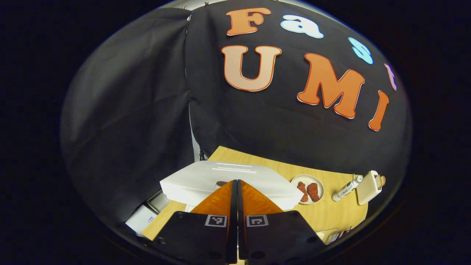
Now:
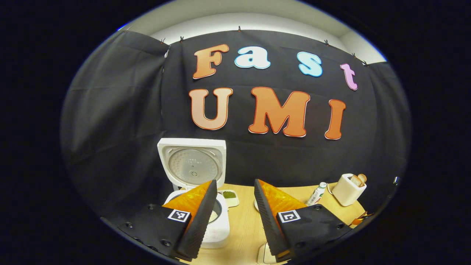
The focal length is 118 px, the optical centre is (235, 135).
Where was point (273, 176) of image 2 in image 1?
[312, 155]
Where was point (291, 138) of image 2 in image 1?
[339, 118]
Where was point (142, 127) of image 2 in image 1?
[162, 90]
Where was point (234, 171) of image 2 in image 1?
[271, 141]
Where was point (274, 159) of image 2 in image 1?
[317, 137]
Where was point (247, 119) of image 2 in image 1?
[296, 84]
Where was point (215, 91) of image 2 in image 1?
[257, 48]
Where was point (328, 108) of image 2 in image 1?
[376, 97]
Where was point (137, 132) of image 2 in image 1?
[155, 96]
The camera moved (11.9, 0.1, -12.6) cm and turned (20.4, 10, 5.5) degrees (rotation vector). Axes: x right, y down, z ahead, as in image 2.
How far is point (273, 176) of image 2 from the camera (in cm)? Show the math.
In image 1: (312, 155)
Lens distortion: too large to triangulate
Depth by eye ~ 72.9 cm
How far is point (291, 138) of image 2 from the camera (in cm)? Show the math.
In image 1: (339, 118)
Lens distortion: too large to triangulate
Depth by eye ~ 66.1 cm
